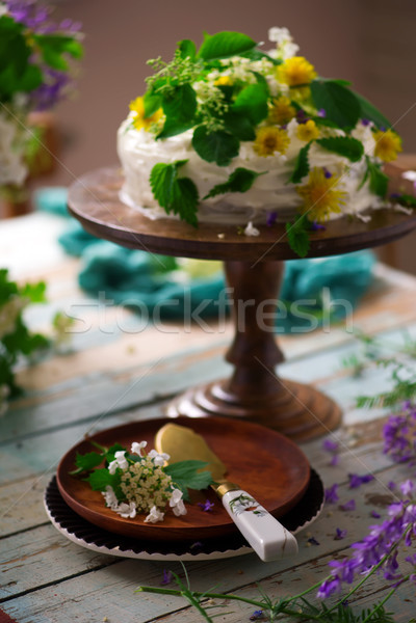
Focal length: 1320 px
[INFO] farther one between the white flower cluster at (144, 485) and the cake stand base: The cake stand base
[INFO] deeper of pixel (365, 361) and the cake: Pixel (365, 361)
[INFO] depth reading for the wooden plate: 99cm
